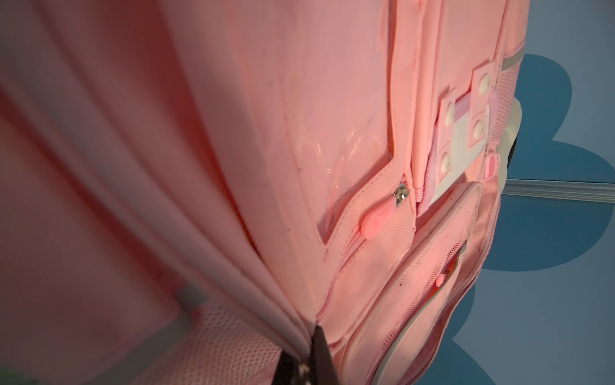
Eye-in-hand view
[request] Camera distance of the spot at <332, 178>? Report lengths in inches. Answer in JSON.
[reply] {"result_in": 3.4}
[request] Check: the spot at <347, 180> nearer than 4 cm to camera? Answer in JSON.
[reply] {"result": false}
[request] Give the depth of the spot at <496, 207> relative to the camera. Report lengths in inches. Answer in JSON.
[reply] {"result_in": 9.7}
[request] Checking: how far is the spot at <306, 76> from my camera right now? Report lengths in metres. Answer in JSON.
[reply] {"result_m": 0.065}
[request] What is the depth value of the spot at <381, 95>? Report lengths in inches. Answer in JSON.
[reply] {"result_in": 3.6}
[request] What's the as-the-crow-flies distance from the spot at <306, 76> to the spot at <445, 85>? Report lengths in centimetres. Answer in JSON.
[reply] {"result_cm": 10.2}
